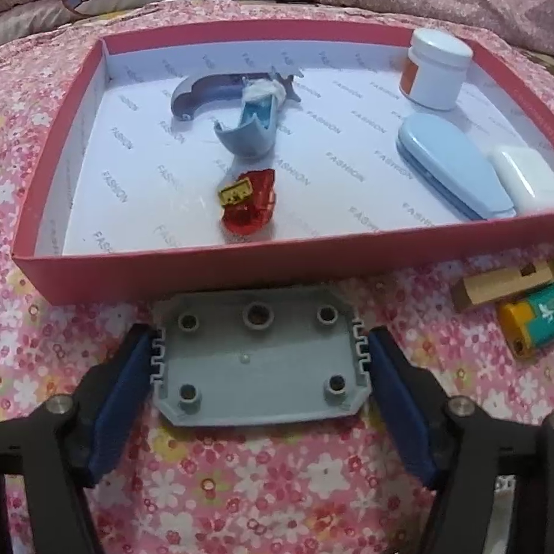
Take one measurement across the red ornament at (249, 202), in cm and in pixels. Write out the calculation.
True size: about 1.8 cm
Endpoints: (230, 202), (274, 202)
Size in pixels = 274 - 230 = 44 px
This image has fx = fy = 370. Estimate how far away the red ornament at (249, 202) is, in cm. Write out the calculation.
Distance = focal length * true size / size in pixels = 370 * 1.8 / 44 = 15.1 cm
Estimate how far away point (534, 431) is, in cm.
6.1
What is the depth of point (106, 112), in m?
0.20
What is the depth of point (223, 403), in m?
0.10
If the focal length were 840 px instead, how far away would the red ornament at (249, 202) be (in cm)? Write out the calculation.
Distance = focal length * true size / size in pixels = 840 * 1.8 / 44 = 34.4 cm
